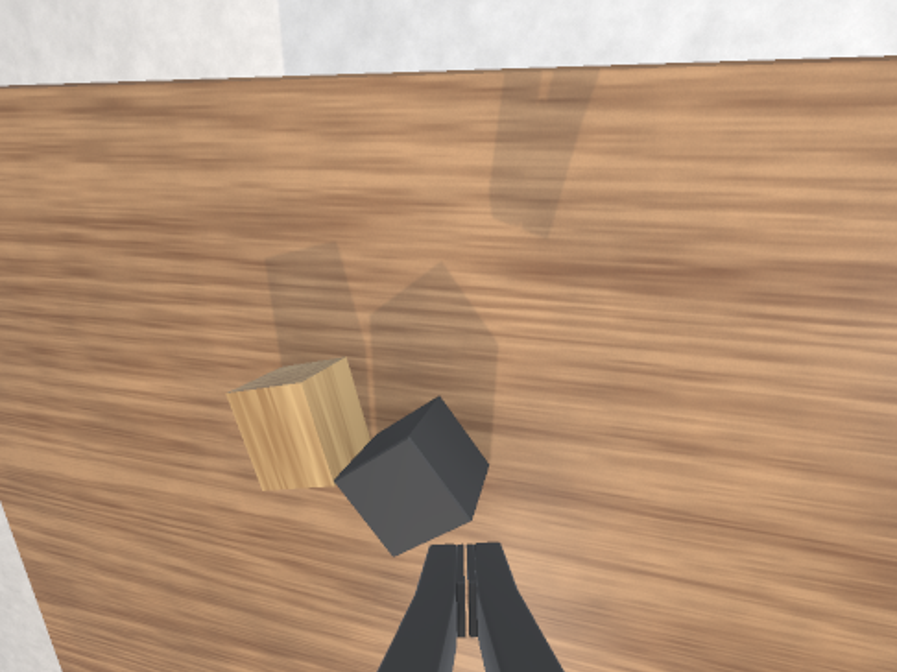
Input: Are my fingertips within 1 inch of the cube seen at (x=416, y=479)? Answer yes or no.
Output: No
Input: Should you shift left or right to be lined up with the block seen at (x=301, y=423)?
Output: Left
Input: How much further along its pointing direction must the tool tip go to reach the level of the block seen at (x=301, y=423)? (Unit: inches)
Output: ~2 inches
